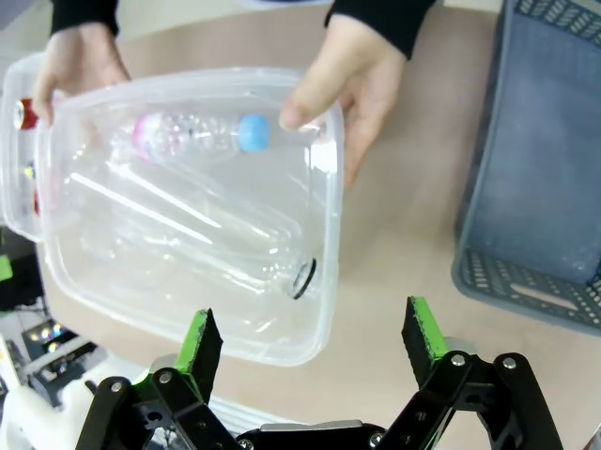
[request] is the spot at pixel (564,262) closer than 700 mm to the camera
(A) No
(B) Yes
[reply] B
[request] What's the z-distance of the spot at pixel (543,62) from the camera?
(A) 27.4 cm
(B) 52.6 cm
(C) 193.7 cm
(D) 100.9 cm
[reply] A
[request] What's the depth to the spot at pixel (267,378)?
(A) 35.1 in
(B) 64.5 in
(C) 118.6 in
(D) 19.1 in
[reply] D
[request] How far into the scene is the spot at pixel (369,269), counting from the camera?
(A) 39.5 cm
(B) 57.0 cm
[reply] A
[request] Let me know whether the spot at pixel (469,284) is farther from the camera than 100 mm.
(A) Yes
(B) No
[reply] A
